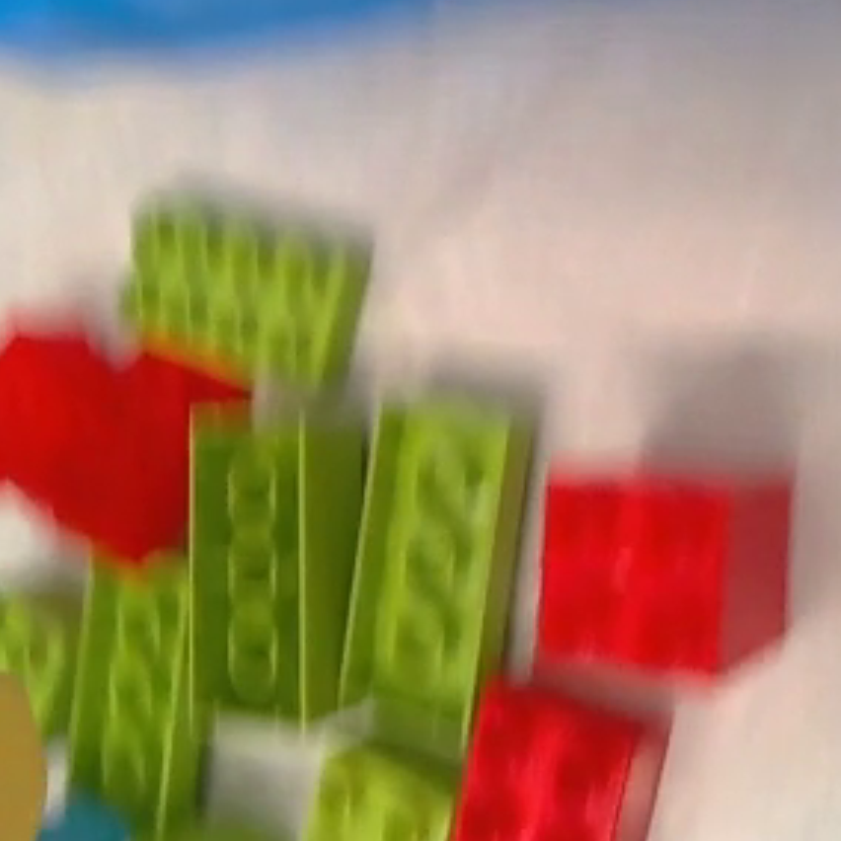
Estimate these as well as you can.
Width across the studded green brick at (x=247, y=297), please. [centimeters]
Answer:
Roughly 3.4 centimeters.
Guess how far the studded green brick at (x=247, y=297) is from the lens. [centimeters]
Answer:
Its depth is about 26.4 centimeters.
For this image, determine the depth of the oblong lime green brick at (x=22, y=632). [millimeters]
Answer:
The camera is 274 millimeters from the oblong lime green brick at (x=22, y=632).
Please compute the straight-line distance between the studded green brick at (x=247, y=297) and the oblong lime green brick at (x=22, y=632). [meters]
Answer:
About 0.099 meters.
